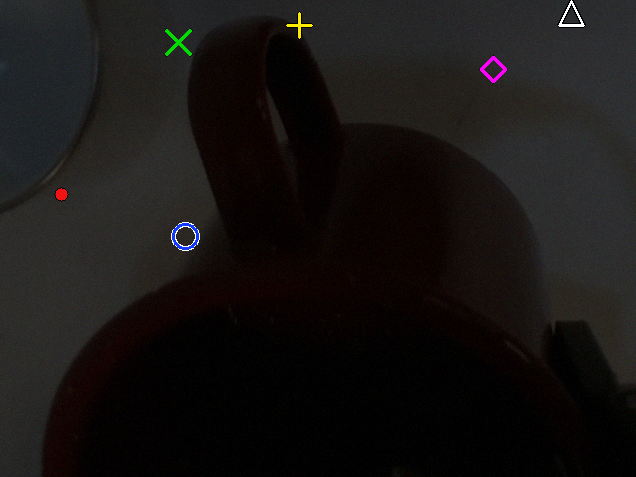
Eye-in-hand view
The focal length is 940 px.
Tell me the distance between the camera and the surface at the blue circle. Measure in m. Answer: 0.323
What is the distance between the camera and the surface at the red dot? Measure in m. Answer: 0.328
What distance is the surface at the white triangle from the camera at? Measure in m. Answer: 0.293
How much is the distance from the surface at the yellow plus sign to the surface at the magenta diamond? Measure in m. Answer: 0.065
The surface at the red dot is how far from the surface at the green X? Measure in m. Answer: 0.066
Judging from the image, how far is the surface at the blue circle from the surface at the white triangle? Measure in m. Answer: 0.147
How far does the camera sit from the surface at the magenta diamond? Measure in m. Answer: 0.299
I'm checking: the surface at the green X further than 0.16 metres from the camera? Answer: yes
